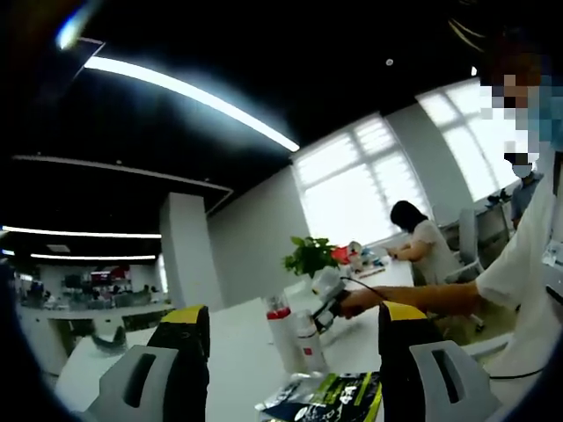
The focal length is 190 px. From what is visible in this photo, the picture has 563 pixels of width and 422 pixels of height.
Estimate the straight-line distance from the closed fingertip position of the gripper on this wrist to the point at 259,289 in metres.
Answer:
3.321

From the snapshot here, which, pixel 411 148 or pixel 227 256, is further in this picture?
pixel 227 256

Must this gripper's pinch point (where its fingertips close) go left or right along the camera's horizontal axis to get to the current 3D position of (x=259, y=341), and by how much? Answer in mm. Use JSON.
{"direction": "left", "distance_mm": 84}

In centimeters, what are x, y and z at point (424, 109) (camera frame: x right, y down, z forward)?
(193.1, -162.3, 179.5)

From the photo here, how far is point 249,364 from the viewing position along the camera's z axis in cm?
29.7

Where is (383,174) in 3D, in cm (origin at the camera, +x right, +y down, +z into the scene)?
(125.4, -63.6, 222.8)

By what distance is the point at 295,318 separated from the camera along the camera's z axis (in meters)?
0.282

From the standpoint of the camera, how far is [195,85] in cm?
117.2

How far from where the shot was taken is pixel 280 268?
2.973m

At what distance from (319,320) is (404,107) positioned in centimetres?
295.7

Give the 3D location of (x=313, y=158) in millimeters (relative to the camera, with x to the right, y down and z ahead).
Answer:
(366, -1006, 2839)

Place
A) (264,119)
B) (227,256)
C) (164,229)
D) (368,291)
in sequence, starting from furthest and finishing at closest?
(227,256)
(164,229)
(264,119)
(368,291)

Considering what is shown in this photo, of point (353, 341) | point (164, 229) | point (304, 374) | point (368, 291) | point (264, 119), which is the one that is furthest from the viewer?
point (164, 229)

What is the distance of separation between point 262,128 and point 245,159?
1.188 meters

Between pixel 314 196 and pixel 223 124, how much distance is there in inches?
68.32

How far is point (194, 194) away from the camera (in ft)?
11.232

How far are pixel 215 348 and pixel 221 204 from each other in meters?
3.849

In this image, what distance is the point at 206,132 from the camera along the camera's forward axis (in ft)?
7.457

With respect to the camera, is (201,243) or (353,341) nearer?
(353,341)

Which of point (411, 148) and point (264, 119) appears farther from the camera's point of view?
point (264, 119)

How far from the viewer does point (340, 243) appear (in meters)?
2.507

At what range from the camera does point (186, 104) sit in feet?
5.564

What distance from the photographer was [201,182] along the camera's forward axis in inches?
113.36

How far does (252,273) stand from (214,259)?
1249 mm

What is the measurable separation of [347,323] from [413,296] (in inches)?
7.67

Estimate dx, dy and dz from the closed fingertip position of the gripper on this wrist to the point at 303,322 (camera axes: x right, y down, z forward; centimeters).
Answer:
(2.2, 11.0, 14.3)

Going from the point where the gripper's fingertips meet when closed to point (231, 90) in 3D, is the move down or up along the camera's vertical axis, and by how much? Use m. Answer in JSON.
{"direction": "up", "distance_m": 1.622}
